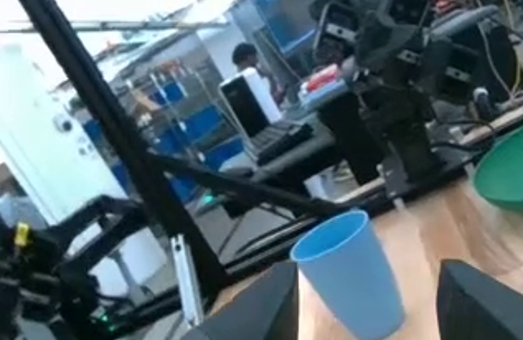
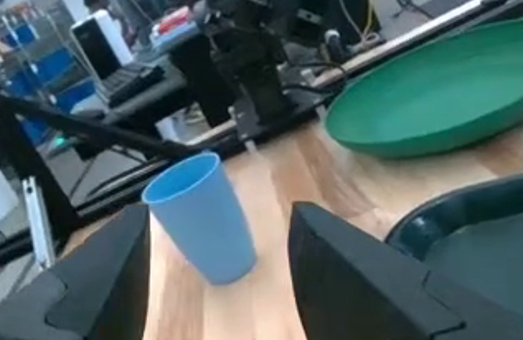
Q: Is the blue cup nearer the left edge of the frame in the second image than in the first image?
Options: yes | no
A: yes
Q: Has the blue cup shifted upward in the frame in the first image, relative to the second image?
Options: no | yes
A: no
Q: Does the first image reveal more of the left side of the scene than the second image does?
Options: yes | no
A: yes
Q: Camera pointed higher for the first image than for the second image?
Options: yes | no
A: yes
